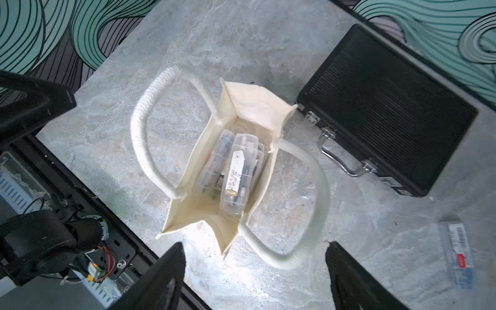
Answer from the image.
Q1. Determine the left-right offset of the bag at (248, 105) from the fingertips. Report lengths in centimetres. Tell me briefly.
A1. Best guess: 0.7 cm left.

Q2. What is the remaining forward travel for the fingers to reach the bag at (248, 105) (centimetres)? Answer in a sentence.
A2. That'd be 24.8 cm.

Q3. Please give the horizontal and the vertical move that line up the jaws with the black briefcase at (376, 105). Report lengths in centimetres. Tell me briefly.
A3. Approximately 25.1 cm right and 1.2 cm up.

